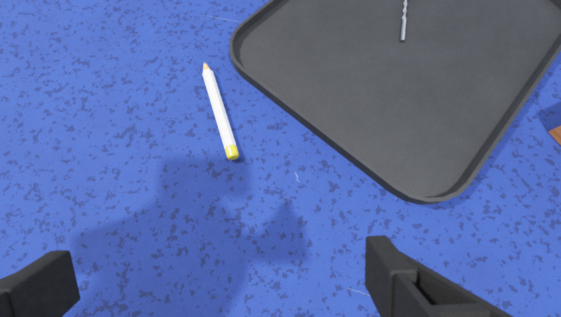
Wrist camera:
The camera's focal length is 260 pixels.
Input: Left or right: where is the spot at [404, 234] relative to the jaws? Return JSON.
Output: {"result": "right"}
Input: What lateral and vertical jog brings the TCP onto the line toward the tray located at [406, 89] (centimeters)? Return JSON. Positive means left and up.
Output: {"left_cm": -13.1, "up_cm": 6.7}
Input: Would you say the drill bit located at [403, 22] is less than 39 centimeters from the gripper's fingertips? Return JSON.
Output: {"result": true}
Input: Does reaching the spot at [482, 139] mean moving the hand left or right? Return JSON.
Output: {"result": "right"}
Input: For alignment with the spot at [26, 193], would you move the gripper left or right? Return JSON.
Output: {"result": "left"}
Input: Relative to the claw's center line in the wrist camera, how far up or down is the pencil located at [220, 113] (centimeters)? Return JSON. Count up as positive.
Output: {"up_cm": 4.6}
Input: Along the viewing direction, how far away is the tray located at [406, 89] (centimeters)? Return JSON.
Output: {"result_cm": 22.5}
